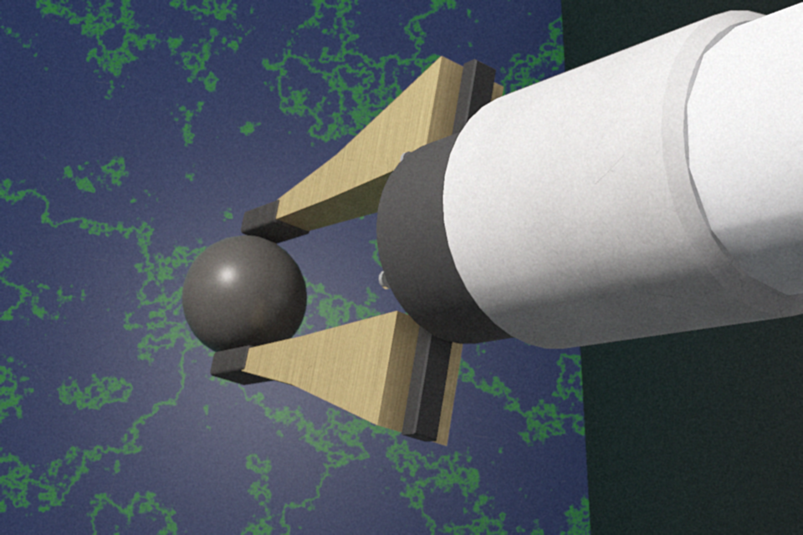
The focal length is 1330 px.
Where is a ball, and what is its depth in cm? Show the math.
Position in the image: (243, 294)
Opposite edges: (182, 302), (305, 281)
Size in the image = √((305 - 182)² + (302 - 281)²) = 125 px
Real size ≈ 4.1 cm
Distance from the camera = focal length · real size / size in the image = 1330 · 4.1 / 125 = 43.6 cm
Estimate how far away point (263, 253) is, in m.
0.446
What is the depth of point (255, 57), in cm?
162.1
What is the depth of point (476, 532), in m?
1.505
